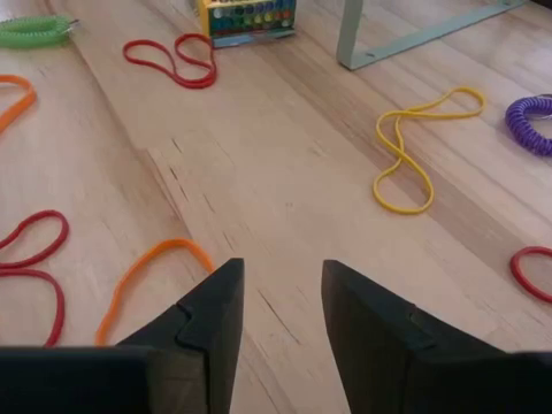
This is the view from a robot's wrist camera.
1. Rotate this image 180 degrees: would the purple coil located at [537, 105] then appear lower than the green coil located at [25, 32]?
no
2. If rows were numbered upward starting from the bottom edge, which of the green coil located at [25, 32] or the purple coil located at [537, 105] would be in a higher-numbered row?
the green coil
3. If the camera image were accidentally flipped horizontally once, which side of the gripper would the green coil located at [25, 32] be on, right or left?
right
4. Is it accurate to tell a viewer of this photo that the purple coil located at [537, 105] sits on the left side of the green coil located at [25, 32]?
no
